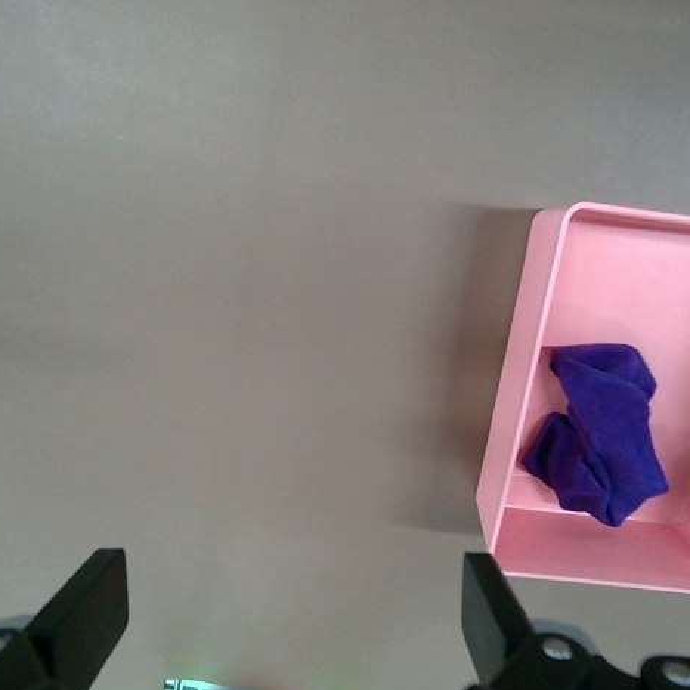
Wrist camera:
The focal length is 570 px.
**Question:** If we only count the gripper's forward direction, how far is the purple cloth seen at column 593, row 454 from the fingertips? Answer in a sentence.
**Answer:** Along the gripper's pointing direction, the purple cloth lies ahead of the fingertips by 0.349 m.

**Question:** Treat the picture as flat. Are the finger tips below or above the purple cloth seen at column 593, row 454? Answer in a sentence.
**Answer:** The finger tips appear below the purple cloth seen at column 593, row 454 in the picture.

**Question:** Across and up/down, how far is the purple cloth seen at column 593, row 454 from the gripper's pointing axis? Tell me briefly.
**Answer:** Move 0.247 m to the right and 0.071 m down.

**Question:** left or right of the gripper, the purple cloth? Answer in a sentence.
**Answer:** In the photo, the purple cloth is found to the right of the gripper.

